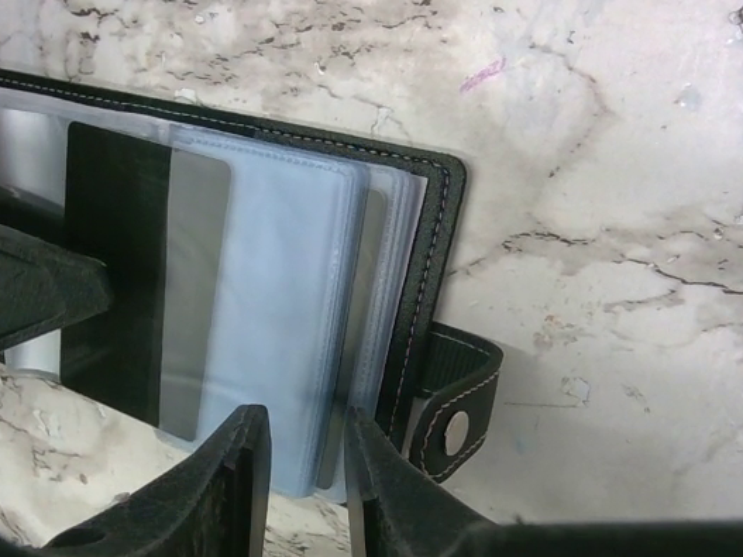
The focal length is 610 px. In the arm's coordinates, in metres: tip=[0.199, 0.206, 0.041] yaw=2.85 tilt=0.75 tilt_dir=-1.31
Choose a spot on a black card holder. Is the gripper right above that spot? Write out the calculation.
Black card holder: pixel (440, 363)
Going straight down, the gripper lands at: (329, 401)
Error right in the image ≈ 0.026 m
Error up in the image ≈ 0.011 m
Image right, in the arm's axes = (cos(yaw), sin(yaw)) = (cos(2.85), sin(2.85)) = (-0.958, 0.287)
Image up, in the arm's axes = (-sin(yaw), cos(yaw)) = (-0.287, -0.958)
Move = error right × image right + error up × image up = 0.026 × (-0.958, 0.287) + 0.011 × (-0.287, -0.958) = (-0.028, -0.003) m
Goal = tip + move = (0.199, 0.206) + (-0.028, -0.003) = (0.171, 0.203) m
Distance to move = √((-0.028)² + (-0.003)²) = 0.028 m
Lined up (within 0.02 m)? 0.028 ≥ 0.02, so no
